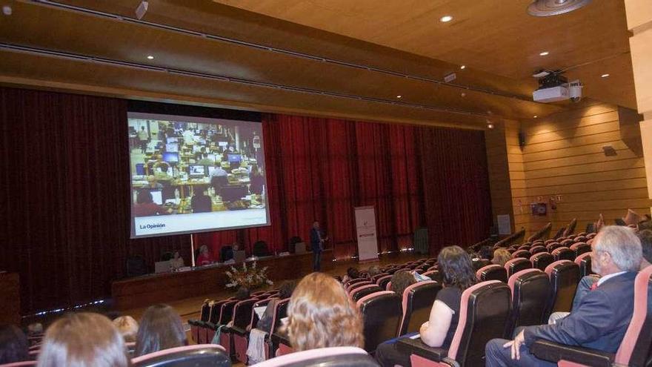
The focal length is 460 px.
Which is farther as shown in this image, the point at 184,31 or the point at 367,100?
the point at 367,100

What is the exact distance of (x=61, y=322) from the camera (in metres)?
1.27

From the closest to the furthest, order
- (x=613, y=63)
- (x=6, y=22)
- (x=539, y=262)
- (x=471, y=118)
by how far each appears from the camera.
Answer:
(x=539, y=262) → (x=6, y=22) → (x=613, y=63) → (x=471, y=118)

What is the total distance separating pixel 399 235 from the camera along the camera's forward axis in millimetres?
15383

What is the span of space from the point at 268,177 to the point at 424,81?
190 inches

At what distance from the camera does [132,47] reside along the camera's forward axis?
23.9ft

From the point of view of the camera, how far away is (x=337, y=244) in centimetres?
1382

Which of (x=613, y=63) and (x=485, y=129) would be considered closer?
(x=613, y=63)

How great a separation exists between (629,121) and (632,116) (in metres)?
0.17

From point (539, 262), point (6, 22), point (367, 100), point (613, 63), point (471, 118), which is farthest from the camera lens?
point (471, 118)

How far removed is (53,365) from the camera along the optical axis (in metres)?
1.19

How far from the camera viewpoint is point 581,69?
26.8ft

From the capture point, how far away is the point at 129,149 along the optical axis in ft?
32.8

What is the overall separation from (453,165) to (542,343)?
49.2 ft

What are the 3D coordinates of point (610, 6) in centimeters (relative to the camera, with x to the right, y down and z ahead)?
(328, -205, 529)

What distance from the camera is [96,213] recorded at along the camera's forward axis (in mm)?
9586

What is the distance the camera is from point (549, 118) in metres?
15.9

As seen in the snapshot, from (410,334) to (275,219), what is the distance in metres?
9.72

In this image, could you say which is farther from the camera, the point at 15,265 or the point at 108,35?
the point at 15,265

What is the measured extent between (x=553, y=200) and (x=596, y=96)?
5.59 metres

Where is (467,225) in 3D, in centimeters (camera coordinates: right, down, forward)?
(522, 153, 1684)

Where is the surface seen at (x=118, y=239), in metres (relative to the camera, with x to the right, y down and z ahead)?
(-4.43, 1.19, 9.79)

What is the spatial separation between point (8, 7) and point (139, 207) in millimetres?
5007
